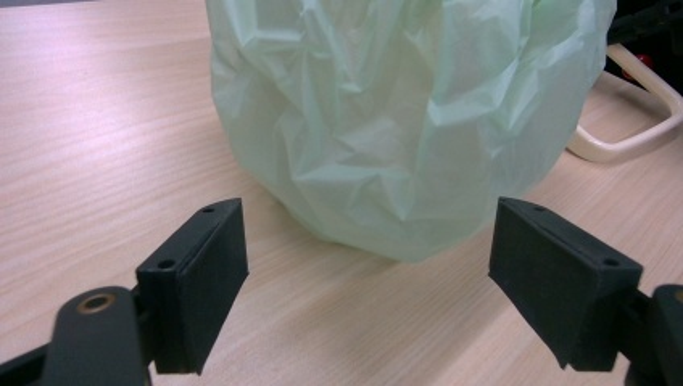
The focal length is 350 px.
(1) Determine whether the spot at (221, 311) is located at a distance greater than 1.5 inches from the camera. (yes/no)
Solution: Yes.
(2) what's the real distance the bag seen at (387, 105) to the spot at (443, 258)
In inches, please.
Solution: ~4.5 inches.
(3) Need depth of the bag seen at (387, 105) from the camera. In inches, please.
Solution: ~5.0 inches.
